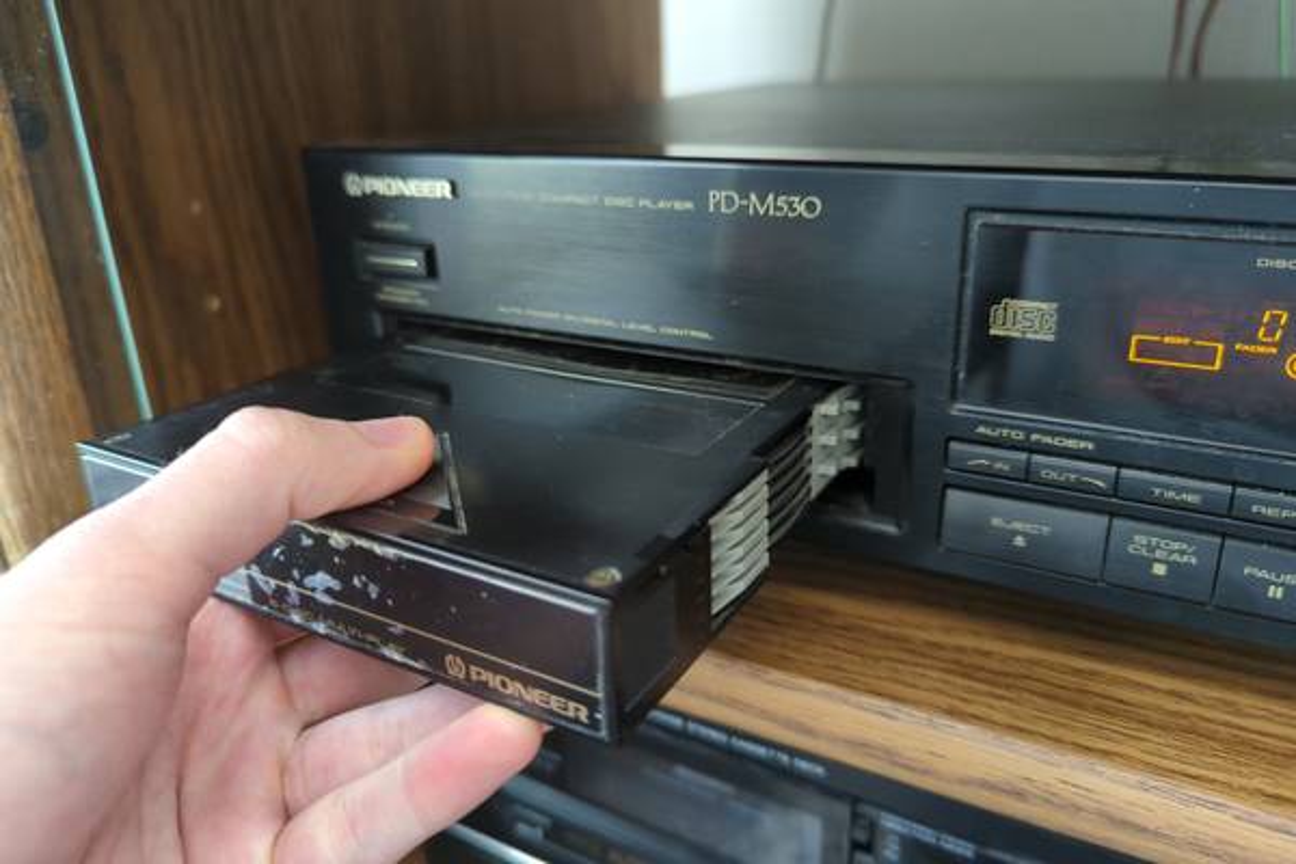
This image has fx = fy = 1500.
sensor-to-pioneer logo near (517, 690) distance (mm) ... 320
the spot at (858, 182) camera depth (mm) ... 382
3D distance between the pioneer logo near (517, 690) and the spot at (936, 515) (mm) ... 138
